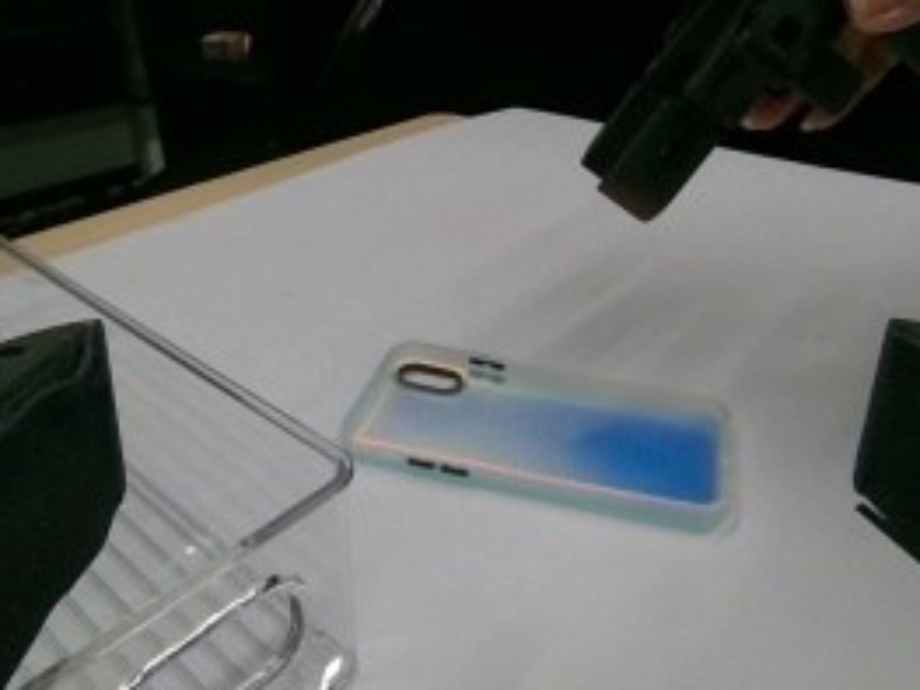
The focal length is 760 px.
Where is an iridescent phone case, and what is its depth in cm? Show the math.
Pixel: (463, 418)
Opposite edges: (363, 398), (730, 470)
Apparent size = sqrt((730 - 363)**2 + (470 - 398)**2) = 374 px
Physical size ~ 15.2 cm
Depth = focal length * physical size / apparent size = 760 * 15.2 / 374 = 30.9 cm
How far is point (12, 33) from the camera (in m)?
1.587
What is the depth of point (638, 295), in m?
0.418
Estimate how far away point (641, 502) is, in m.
0.274
